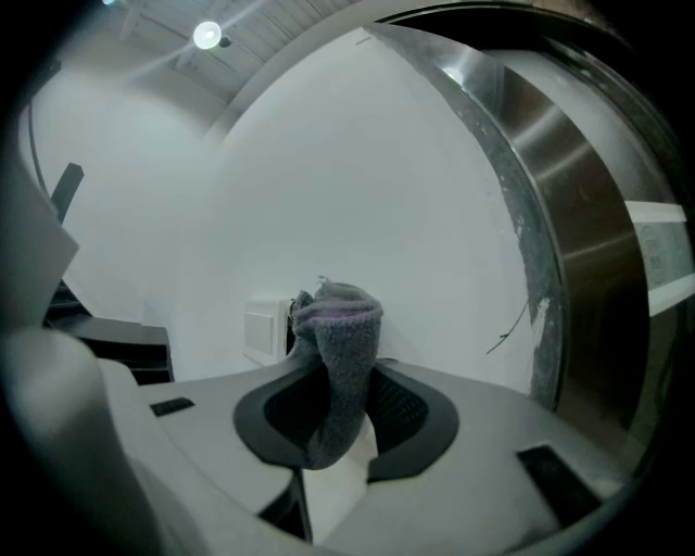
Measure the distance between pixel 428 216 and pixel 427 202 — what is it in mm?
13

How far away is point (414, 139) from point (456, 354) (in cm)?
19.2

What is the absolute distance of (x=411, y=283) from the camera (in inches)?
4.75

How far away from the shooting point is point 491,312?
93 mm

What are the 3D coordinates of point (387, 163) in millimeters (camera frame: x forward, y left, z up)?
(137, -37, 104)

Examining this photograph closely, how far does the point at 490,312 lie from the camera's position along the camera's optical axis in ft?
0.305

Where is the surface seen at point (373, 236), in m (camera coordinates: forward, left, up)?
(0.137, -0.021, 0.031)

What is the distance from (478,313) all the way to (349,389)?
0.100 m

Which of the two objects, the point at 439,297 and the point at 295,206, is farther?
the point at 295,206

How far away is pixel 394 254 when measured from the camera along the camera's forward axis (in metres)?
0.128

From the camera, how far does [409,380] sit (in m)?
0.065

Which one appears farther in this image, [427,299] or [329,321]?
[427,299]

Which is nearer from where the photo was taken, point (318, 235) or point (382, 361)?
point (382, 361)

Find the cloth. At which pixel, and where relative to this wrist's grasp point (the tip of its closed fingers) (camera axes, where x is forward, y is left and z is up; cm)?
[336, 365], offset (-2.6, 0.0, 0.4)

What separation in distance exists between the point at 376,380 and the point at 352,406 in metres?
0.028

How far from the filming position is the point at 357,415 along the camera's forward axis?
9.0 centimetres

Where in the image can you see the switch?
(264, 330)

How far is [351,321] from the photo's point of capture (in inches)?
3.04

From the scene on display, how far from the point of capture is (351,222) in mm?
147
